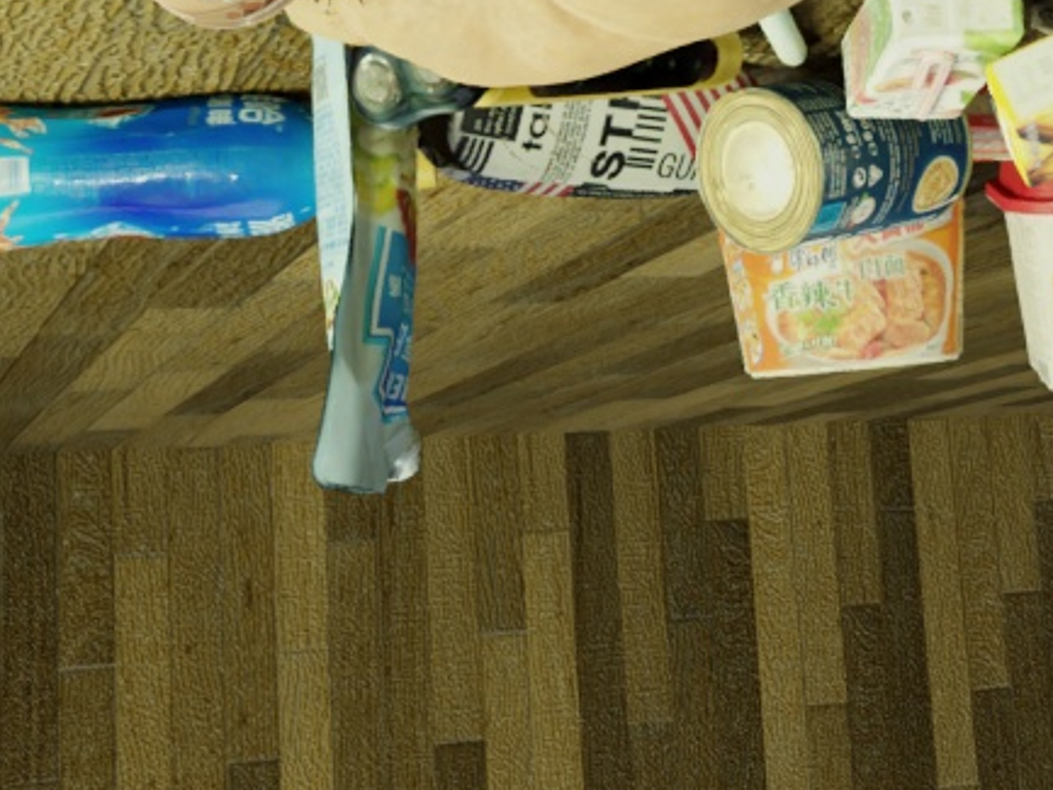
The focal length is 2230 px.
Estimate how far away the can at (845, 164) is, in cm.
100.6
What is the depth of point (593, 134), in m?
0.96
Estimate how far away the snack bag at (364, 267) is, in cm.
88.9
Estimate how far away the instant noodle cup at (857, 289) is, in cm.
123.7
